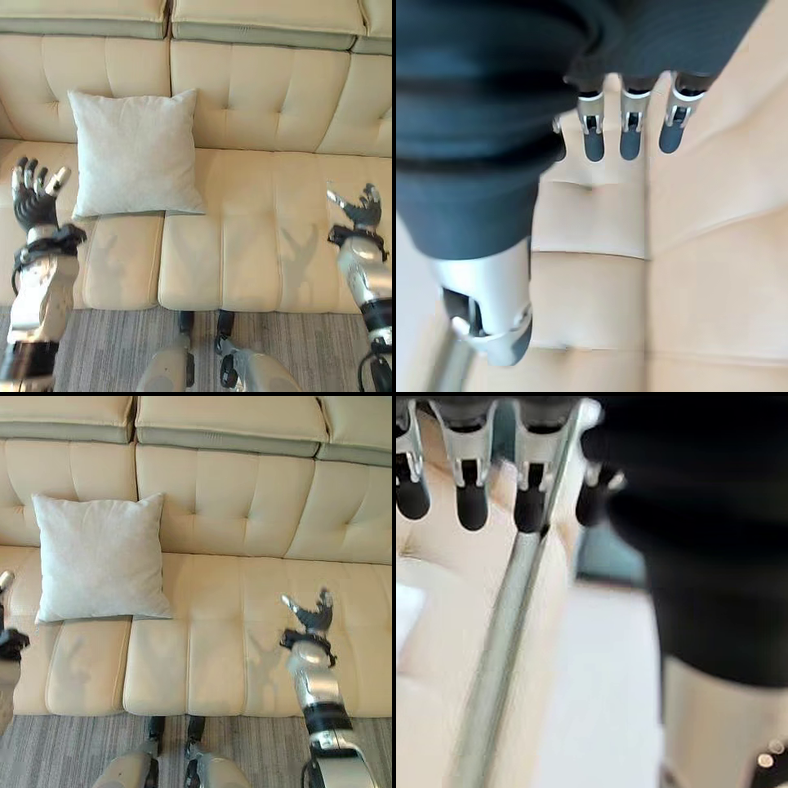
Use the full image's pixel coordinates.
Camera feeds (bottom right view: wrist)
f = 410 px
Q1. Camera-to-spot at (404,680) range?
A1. 54.2cm

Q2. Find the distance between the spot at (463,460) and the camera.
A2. 14.7cm

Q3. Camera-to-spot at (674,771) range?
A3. 7.7cm

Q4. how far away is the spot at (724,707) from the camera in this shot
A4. 6.4cm

